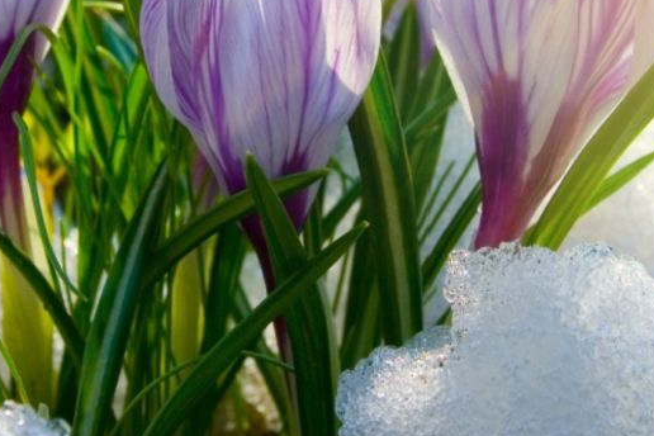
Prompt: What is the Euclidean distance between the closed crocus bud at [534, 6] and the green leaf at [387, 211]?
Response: That's roughly 4 cm.

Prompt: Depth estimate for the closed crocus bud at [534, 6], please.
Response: 30 cm.

